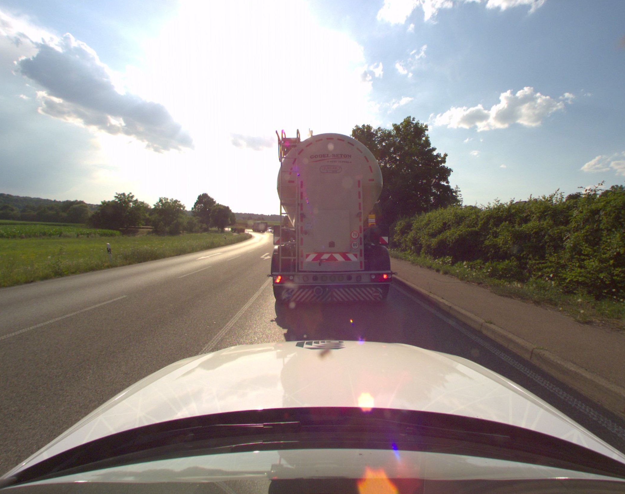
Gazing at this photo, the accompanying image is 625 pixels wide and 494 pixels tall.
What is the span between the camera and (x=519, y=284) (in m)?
6.64

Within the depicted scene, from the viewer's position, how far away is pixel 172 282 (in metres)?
9.06

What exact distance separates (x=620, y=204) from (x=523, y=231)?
218 cm

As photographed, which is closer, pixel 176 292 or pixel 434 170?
pixel 176 292

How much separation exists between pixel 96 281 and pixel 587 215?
43.0ft

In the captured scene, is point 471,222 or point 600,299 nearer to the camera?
point 600,299

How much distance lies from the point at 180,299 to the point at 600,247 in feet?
28.8

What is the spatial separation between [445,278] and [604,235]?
12.2ft

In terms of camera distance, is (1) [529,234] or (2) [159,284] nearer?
(1) [529,234]

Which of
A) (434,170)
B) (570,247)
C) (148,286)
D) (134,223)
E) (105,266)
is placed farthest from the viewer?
(134,223)

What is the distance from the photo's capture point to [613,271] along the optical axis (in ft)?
16.8

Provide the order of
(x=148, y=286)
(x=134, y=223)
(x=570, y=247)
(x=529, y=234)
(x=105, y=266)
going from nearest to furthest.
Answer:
(x=570, y=247)
(x=529, y=234)
(x=148, y=286)
(x=105, y=266)
(x=134, y=223)

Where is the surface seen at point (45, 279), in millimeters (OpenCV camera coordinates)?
(-8797, 1017, 9735)

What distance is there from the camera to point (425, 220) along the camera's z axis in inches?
580

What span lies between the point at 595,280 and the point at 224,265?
12455mm

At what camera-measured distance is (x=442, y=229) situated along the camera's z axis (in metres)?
12.8

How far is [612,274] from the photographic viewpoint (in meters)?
5.27

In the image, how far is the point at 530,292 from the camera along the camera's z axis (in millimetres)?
5919

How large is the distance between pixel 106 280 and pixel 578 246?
1267 cm

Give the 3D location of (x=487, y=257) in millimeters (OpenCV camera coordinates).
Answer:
(5524, 306, 9179)

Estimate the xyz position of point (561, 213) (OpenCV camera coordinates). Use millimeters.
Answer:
(6303, -841, 7279)

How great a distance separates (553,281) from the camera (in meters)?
6.20

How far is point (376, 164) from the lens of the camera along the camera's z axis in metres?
6.48
